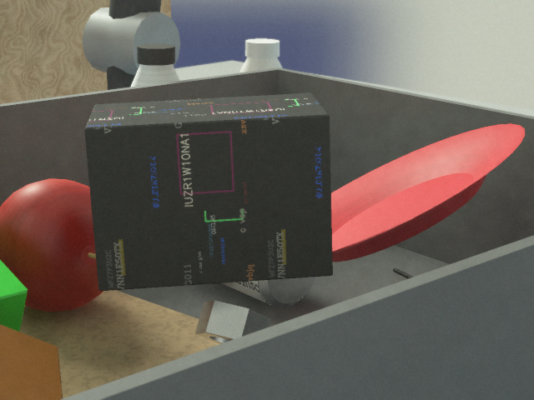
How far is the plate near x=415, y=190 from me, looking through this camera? About 24.4 in.
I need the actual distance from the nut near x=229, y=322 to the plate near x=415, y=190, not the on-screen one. They're about 6.6 in apart.
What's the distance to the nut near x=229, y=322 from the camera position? 20.2 in, roughly.
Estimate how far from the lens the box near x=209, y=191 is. Somewhere near 19.1 in.
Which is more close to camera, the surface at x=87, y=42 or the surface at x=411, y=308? That's the surface at x=411, y=308.
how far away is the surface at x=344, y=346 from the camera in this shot Estimated at 13.9 in.
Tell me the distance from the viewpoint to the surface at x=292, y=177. Depth: 19.2 in.
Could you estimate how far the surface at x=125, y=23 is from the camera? Around 39.4 in.
